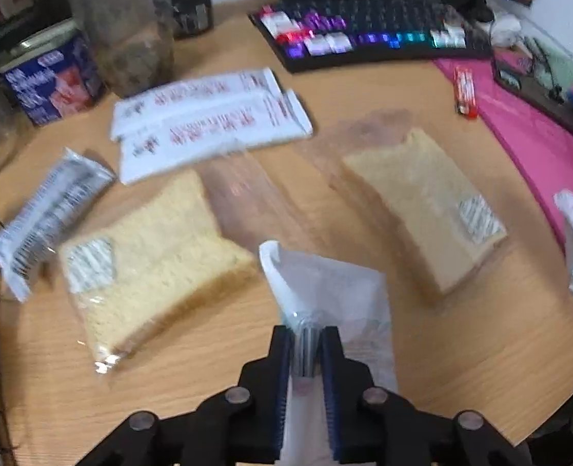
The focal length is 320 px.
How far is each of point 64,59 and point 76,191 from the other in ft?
0.428

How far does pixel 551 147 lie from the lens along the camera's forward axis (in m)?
0.255

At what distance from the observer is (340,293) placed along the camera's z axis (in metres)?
0.134

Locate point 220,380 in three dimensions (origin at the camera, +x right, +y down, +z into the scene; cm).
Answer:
(-3.6, 7.8, 15.2)

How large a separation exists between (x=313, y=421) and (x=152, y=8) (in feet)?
0.955

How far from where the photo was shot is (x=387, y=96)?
0.264 m

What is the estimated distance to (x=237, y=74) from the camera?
0.255 meters

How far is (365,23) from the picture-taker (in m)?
0.285

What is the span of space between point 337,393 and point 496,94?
375 mm

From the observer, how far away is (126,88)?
237mm

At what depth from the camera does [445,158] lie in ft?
0.674

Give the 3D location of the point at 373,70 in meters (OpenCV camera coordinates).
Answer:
(0.087, -0.168, 0.284)

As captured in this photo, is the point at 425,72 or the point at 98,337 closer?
the point at 98,337

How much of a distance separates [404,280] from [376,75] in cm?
21.4

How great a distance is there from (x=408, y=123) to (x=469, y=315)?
15.7cm

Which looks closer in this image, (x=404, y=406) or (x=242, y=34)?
(x=404, y=406)

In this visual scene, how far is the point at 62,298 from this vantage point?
0.167 metres

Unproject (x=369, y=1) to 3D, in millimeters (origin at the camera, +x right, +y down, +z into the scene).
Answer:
(98, -289, 304)

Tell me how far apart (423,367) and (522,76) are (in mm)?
415

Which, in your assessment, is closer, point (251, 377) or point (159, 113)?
point (251, 377)

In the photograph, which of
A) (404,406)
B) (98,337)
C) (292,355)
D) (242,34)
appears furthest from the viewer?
(242,34)

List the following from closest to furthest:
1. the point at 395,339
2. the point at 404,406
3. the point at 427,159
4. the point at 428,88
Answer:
the point at 404,406 → the point at 395,339 → the point at 427,159 → the point at 428,88

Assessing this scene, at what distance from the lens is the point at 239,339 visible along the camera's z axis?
6.41 inches
